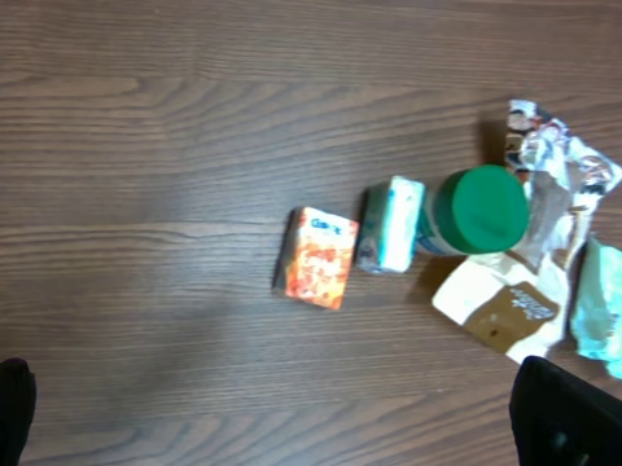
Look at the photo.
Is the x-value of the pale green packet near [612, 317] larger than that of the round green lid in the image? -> yes
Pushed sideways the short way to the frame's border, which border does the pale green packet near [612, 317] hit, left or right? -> right
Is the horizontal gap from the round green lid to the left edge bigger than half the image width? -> yes
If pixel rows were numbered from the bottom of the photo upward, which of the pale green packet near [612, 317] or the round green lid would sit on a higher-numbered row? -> the round green lid
